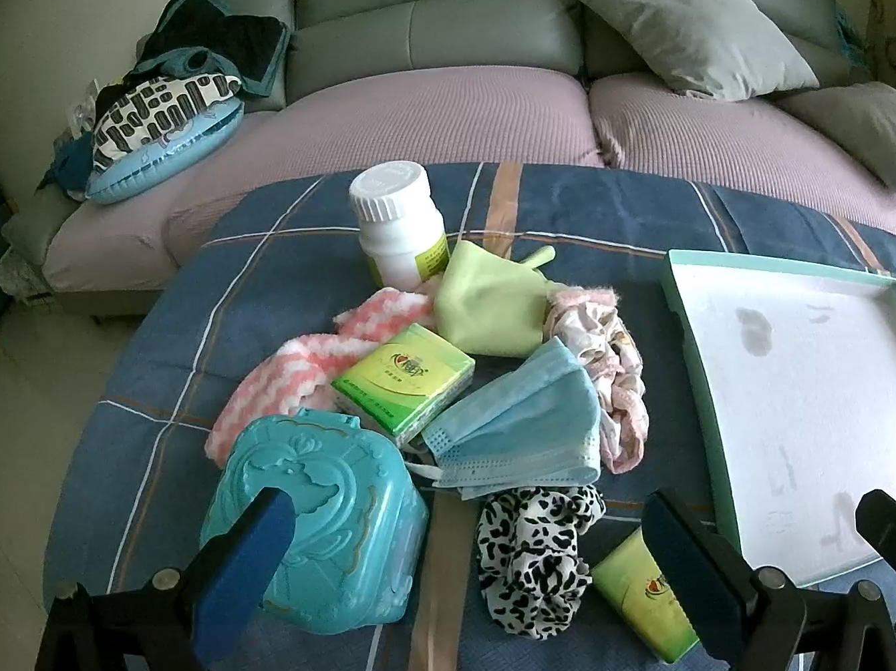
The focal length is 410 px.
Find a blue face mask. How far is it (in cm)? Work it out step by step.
Position in the image: (528, 428)
Edge pixels: (456, 487), (596, 394)
Span in the image = sqrt((596 - 456)^2 + (487 - 394)^2) = 168 px
True span ≈ 7.8 cm
Depth = focal length * true span / span in the image = 410 * 7.8 / 168 = 19.0 cm
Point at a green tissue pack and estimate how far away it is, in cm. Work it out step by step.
Position in the image: (413, 374)
Edge pixels: (375, 350), (435, 416)
Span in the image = sqrt((435 - 375)^2 + (416 - 350)^2) = 89 px
True span ≈ 4.6 cm
Depth = focal length * true span / span in the image = 410 * 4.6 / 89 = 21.2 cm
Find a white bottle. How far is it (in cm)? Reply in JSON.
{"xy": [402, 229], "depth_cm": 23.5}
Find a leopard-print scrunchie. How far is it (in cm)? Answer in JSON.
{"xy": [532, 573], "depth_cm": 14.9}
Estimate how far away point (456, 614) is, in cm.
16.9
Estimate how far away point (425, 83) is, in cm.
63.6
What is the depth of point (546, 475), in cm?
16.6
